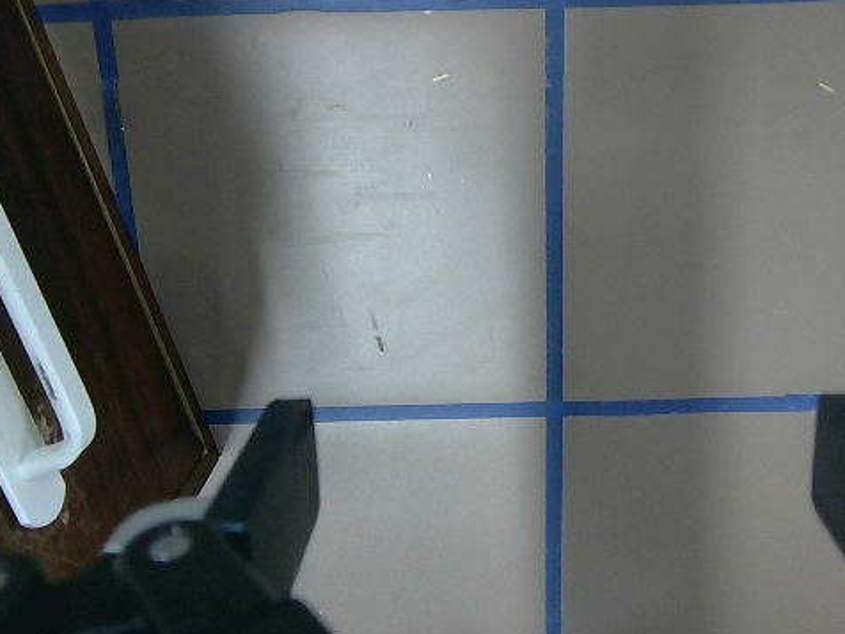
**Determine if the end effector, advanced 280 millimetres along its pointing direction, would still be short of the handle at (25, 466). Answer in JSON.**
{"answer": false}

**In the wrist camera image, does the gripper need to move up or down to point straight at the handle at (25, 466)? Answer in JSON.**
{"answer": "down"}

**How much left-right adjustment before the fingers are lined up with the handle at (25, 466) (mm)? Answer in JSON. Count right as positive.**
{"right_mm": -196}

